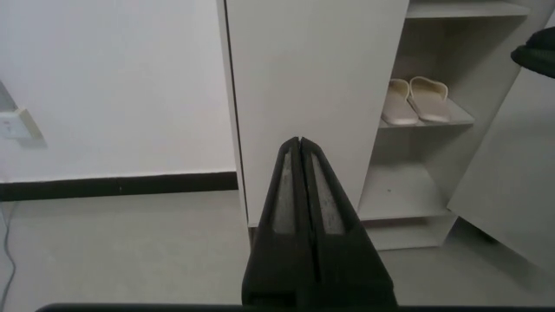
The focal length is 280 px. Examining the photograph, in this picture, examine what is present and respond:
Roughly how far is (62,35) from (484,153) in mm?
835

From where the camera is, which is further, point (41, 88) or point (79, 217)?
point (79, 217)

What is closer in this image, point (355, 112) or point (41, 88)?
point (355, 112)

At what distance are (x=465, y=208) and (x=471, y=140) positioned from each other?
138 mm

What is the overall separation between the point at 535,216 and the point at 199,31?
0.70m

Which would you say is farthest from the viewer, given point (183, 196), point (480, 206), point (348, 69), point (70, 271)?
point (183, 196)

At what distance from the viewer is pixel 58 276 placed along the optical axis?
2.106 ft

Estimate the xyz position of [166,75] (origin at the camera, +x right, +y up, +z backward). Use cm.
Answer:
(-24.0, 18.5, -62.6)

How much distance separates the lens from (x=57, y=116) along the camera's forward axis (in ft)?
2.18

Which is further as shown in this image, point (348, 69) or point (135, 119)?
point (135, 119)

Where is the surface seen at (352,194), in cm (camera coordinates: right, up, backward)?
(14.7, -6.7, -54.5)

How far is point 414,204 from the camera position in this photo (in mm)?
629

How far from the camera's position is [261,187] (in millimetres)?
504

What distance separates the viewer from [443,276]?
64.0 centimetres

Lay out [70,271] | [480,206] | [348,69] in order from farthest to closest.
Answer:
[70,271], [480,206], [348,69]

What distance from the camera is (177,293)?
609 millimetres

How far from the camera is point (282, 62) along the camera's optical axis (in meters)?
0.37

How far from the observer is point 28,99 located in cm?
63.5

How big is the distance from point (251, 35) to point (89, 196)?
719mm

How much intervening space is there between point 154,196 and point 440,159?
74.7cm

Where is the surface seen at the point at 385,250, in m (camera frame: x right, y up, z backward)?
(0.266, -0.221, -0.685)

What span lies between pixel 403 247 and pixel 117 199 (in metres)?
0.77

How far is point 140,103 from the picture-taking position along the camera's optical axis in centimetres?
65.9
